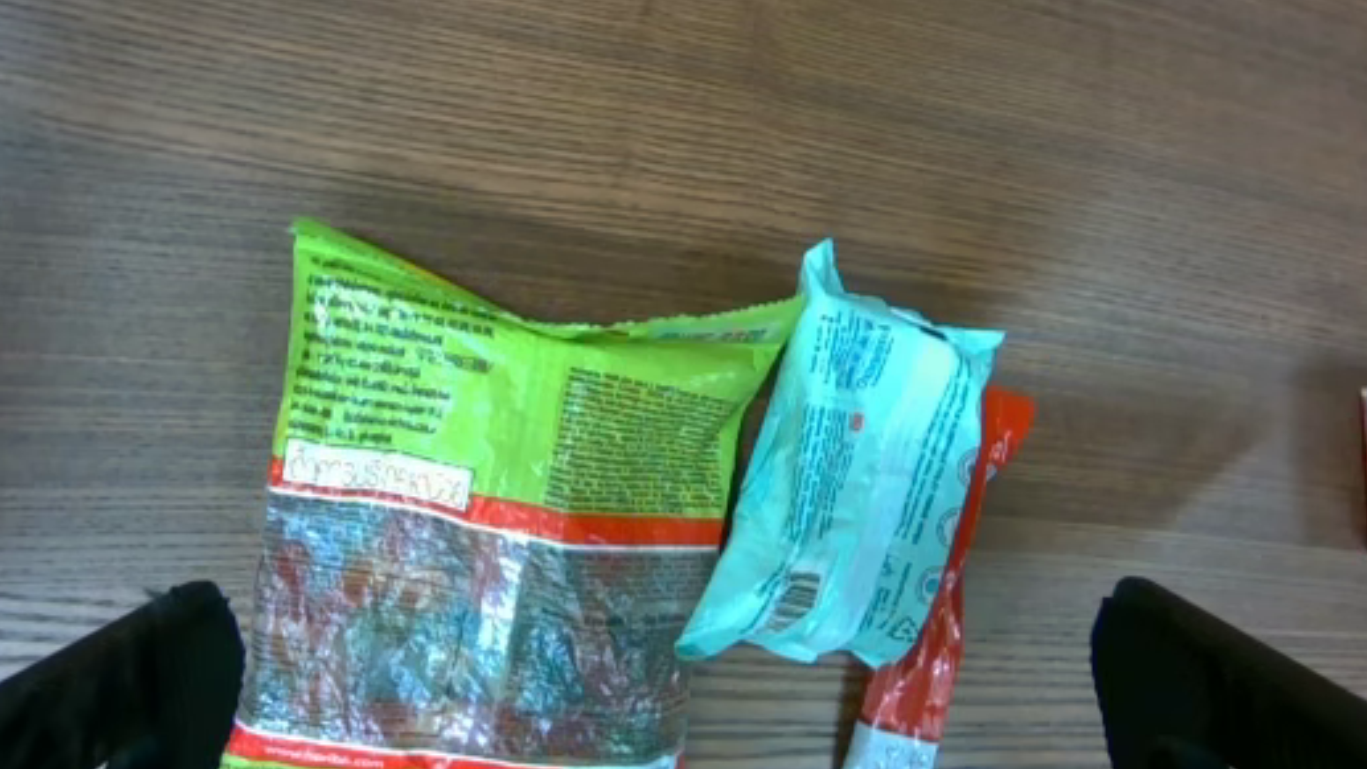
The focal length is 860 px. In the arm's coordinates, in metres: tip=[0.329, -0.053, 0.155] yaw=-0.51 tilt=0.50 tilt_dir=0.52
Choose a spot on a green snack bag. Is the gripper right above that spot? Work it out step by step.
Green snack bag: at (501, 466)
Spot straight below the gripper: (530, 432)
Offset right in the image: about -0.008 m
Offset up in the image: about -0.009 m
Image right, in the arm's axes = (cos(yaw), sin(yaw)) = (cos(-0.51), sin(-0.51)) = (0.873, -0.488)
Image up, in the arm's axes = (-sin(yaw), cos(yaw)) = (0.488, 0.873)
Move = offset right * image right + offset up * image up = -0.008 * (0.873, -0.488) + (-0.009) * (0.488, 0.873) = (-0.011, -0.004) m
New position = tip + move = (0.329, -0.053) + (-0.011, -0.004) = (0.318, -0.057) m
Length of the move = sqrt((-0.011)^2 + (-0.004)^2) = 0.012 m
Lined up (within 0.02 m)? 0.012 < 0.02, so yes
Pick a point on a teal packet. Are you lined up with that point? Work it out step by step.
Teal packet: at (823, 585)
Spot straight below the gripper: (530, 432)
Offset right in the image: about 0.084 m
Offset up in the image: about -0.047 m
Image right, in the arm's axes = (cos(yaw), sin(yaw)) = (cos(-0.51), sin(-0.51)) = (0.873, -0.488)
Image up, in the arm's axes = (-sin(yaw), cos(yaw)) = (0.488, 0.873)
Move = offset right * image right + offset up * image up = 0.084 * (0.873, -0.488) + (-0.047) * (0.488, 0.873) = (0.050, -0.082) m
New position = tip + move = (0.329, -0.053) + (0.050, -0.082) = (0.379, -0.135) m
Length of the move = sqrt(0.050^2 + (-0.082)^2) = 0.096 m
Lined up (within 0.02 m)? 0.096 >= 0.02, so no
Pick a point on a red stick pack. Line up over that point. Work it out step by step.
Red stick pack: at (908, 704)
Spot straight below the gripper: (530, 432)
Offset right in the image: about 0.126 m
Offset up in the image: about -0.098 m
Image right, in the arm's axes = (cos(yaw), sin(yaw)) = (cos(-0.51), sin(-0.51)) = (0.873, -0.488)
Image up, in the arm's axes = (-sin(yaw), cos(yaw)) = (0.488, 0.873)
Move = offset right * image right + offset up * image up = 0.126 * (0.873, -0.488) + (-0.098) * (0.488, 0.873) = (0.062, -0.147) m
New position = tip + move = (0.329, -0.053) + (0.062, -0.147) = (0.391, -0.200) m
Length of the move = sqrt(0.062^2 + (-0.147)^2) = 0.160 m
Already lined up (within 0.02 m)? 0.160 >= 0.02, so no
